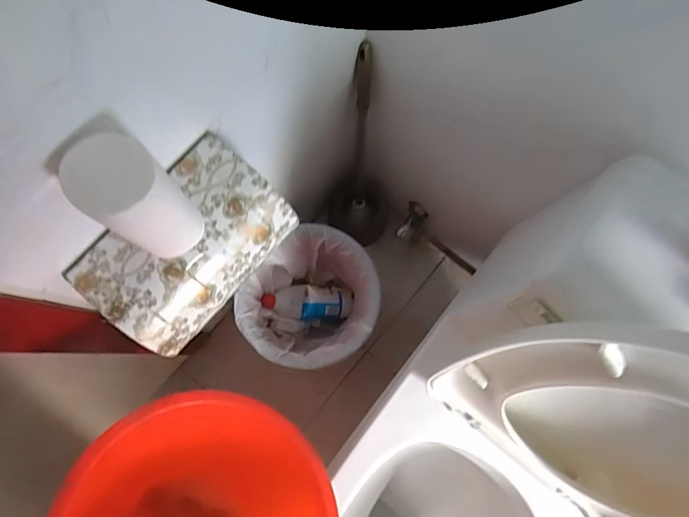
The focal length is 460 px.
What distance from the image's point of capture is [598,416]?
0.570 meters

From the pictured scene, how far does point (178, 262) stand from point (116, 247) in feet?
0.203

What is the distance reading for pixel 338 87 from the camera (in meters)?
0.695

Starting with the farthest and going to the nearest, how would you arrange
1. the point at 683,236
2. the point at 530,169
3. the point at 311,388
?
1. the point at 311,388
2. the point at 530,169
3. the point at 683,236

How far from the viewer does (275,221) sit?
0.495 meters

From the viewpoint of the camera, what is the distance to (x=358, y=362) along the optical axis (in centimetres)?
105.7

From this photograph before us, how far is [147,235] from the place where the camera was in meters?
0.373

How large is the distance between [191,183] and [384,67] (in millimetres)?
697

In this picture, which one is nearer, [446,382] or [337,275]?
[446,382]

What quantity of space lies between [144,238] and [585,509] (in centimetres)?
64.3

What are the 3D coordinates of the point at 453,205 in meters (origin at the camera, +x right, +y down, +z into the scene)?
(0.246, -0.120, 1.041)

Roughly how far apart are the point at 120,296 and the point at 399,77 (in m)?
0.804

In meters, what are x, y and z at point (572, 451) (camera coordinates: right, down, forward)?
(0.305, 0.257, 0.613)

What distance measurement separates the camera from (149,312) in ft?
1.462

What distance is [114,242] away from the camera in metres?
0.449

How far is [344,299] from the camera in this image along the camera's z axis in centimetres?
104.5

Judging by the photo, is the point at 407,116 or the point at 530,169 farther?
the point at 407,116

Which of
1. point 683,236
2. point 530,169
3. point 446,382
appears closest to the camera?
point 683,236

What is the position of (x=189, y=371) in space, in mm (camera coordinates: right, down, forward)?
(-350, 257, 1039)

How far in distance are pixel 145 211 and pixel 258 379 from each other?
770mm

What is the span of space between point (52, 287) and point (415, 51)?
2.774 feet

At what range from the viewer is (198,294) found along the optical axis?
1.535 feet

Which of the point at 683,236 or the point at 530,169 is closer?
the point at 683,236
